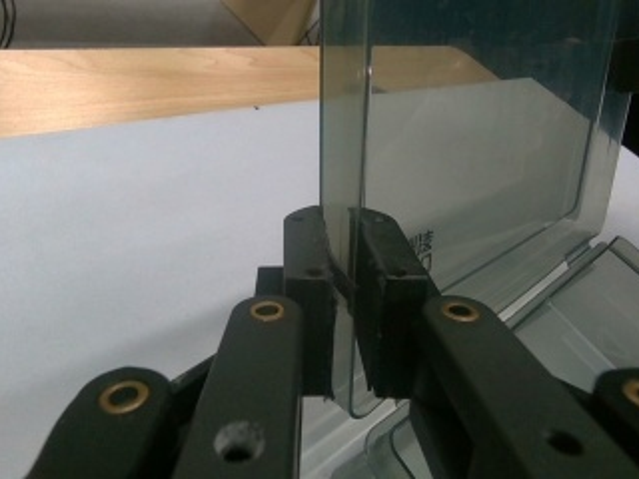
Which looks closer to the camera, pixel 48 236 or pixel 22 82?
pixel 48 236

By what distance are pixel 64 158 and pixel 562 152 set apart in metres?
0.227

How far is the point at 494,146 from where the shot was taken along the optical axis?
0.181 metres

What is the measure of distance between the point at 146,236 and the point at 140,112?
0.117 metres

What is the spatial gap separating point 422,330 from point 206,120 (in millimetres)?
195

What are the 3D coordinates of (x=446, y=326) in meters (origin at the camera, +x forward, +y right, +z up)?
(0.067, 0.019, -0.013)

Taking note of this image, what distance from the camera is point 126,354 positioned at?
135 millimetres

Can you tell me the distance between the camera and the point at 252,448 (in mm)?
50

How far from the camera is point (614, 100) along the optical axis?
22.7 centimetres

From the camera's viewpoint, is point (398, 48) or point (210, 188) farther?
point (210, 188)

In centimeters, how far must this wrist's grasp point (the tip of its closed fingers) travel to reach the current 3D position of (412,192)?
5.0

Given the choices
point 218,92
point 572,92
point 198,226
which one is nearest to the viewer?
point 198,226

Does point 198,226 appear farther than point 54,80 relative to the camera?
No

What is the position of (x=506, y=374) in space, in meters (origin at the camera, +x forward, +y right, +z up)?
(0.058, 0.024, -0.018)

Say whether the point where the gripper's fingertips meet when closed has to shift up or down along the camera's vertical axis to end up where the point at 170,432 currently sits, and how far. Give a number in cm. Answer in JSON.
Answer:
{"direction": "down", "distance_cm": 2.4}

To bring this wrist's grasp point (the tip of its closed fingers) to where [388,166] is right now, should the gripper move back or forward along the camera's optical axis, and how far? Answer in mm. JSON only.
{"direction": "forward", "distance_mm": 23}

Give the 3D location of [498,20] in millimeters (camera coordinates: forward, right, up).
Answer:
(168, 67, 83)

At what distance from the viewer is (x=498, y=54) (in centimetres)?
17.1

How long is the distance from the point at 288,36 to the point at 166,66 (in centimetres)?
167.5

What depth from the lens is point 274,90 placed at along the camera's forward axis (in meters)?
0.325

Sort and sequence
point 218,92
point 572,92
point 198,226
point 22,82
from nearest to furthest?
point 198,226
point 572,92
point 22,82
point 218,92

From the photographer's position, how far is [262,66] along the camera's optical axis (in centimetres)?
34.2

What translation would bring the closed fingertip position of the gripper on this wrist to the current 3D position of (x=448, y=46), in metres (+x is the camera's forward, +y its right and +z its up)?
(0.031, 0.039, 0.065)

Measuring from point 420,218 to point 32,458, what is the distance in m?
0.138

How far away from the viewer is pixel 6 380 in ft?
0.383

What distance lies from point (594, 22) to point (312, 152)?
0.144m

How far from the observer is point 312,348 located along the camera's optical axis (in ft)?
0.259
